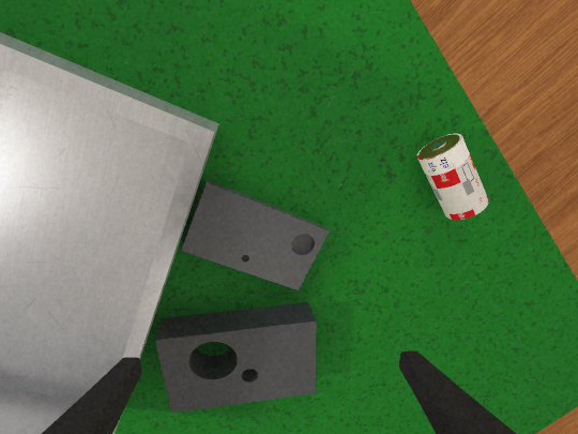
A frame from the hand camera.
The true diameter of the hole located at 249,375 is 15 mm.
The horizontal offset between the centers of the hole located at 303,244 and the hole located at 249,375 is 128 mm.
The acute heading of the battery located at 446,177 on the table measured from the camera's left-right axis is 56 degrees.
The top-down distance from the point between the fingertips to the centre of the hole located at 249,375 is 137 mm.
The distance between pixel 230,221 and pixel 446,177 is 170 mm.
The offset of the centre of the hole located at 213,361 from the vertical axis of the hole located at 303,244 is 127 mm.
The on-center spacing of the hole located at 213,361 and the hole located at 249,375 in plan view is 37 mm.
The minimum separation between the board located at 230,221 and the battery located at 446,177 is 88 mm.
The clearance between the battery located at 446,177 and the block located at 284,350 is 141 mm.
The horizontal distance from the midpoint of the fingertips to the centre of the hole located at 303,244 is 51 mm.
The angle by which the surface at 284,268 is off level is 0 degrees.
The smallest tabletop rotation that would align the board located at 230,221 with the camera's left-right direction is 25 degrees.
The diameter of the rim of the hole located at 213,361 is 42 mm.
